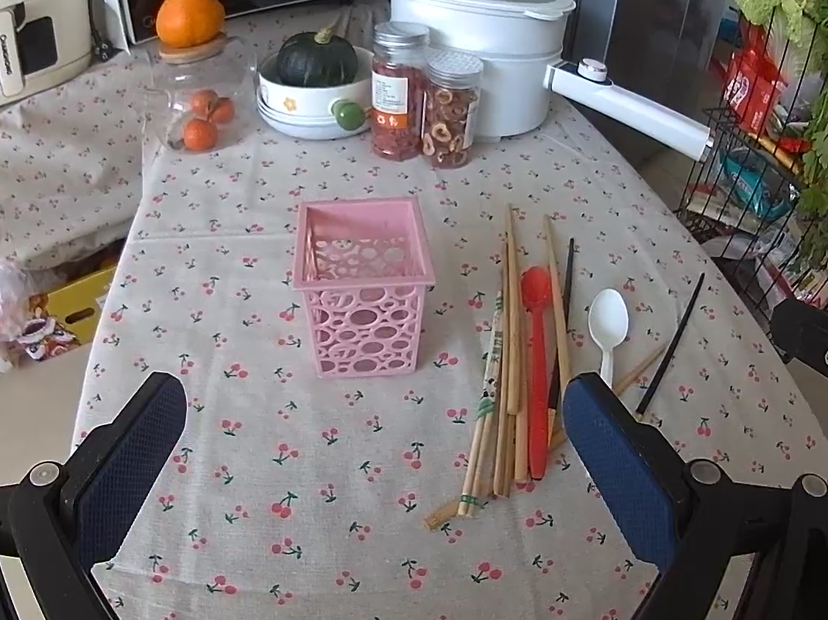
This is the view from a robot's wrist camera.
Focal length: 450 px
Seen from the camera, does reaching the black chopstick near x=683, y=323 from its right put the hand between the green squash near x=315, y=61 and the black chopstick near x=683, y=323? no
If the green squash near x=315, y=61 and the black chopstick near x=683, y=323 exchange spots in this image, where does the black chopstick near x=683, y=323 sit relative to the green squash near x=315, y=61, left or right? left
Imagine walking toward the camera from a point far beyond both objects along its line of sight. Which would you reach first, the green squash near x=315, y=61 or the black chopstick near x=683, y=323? the green squash
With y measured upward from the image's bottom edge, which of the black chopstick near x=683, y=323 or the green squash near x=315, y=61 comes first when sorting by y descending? the green squash
